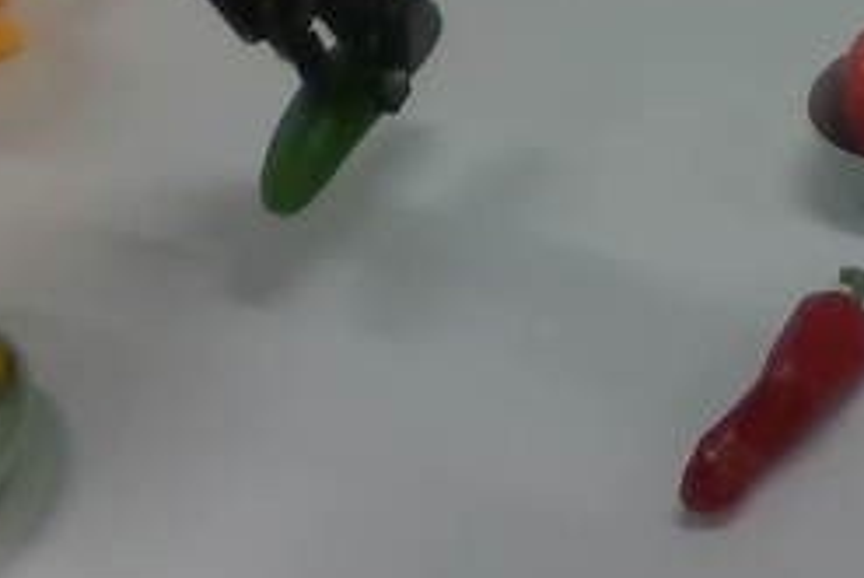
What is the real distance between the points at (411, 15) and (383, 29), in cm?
5.2
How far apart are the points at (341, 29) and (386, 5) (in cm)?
3.8
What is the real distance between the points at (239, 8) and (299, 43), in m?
0.038
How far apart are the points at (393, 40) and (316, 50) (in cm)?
8.6
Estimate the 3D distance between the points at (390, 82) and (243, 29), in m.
0.086
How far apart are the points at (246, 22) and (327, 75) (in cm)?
6.1
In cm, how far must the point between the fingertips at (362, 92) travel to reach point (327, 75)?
2.4
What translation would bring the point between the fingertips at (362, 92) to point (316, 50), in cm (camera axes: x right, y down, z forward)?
-2.4, -2.3, -0.5
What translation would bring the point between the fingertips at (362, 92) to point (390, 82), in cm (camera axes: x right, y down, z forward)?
2.0, -0.7, -3.3
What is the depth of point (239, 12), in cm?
114.5
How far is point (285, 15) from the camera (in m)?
1.126
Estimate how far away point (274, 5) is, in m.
1.112
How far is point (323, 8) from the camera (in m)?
1.095
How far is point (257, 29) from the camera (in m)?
1.154
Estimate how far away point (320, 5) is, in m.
1.094
